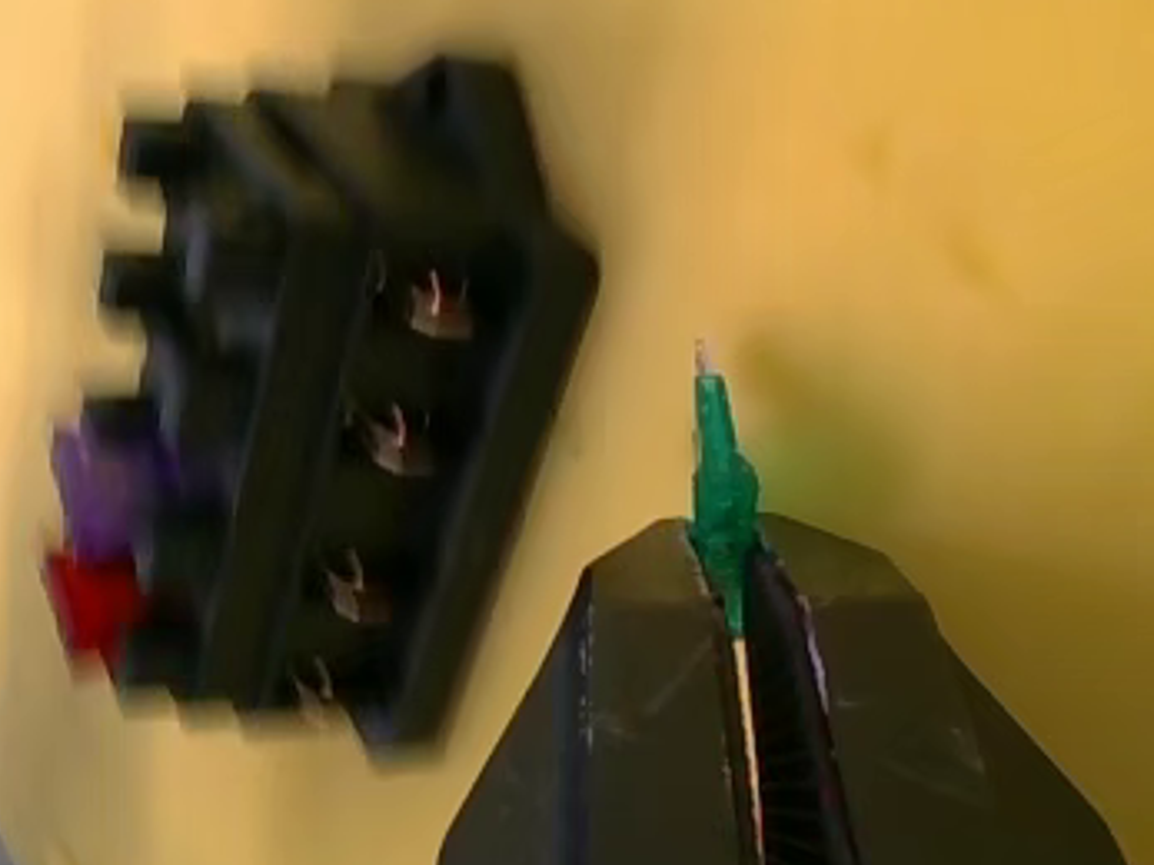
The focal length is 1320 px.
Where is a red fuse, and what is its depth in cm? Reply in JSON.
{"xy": [98, 603], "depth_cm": 13.7}
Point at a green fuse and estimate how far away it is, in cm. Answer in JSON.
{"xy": [726, 487], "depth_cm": 9.6}
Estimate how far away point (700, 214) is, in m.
0.109
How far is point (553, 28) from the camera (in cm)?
12.4
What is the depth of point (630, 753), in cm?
6.8
